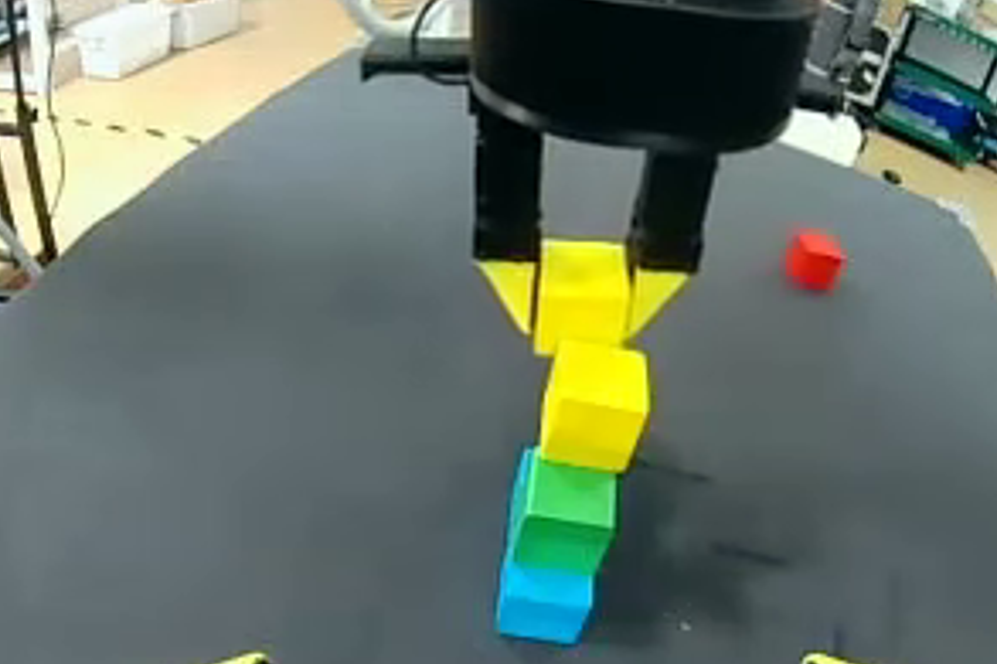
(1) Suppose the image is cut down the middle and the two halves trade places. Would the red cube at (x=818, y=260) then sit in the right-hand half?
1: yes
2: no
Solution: 2: no
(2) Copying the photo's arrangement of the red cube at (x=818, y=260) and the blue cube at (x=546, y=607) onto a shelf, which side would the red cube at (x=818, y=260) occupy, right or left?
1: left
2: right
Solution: 2: right
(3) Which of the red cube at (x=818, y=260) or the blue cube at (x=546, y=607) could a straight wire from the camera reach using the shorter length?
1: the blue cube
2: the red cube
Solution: 1: the blue cube
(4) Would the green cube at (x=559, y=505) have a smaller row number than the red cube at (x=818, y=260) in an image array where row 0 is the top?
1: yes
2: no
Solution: 2: no
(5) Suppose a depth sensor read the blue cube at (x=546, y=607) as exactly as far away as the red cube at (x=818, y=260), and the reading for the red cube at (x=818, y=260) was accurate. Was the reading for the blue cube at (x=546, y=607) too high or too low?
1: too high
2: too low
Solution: 1: too high
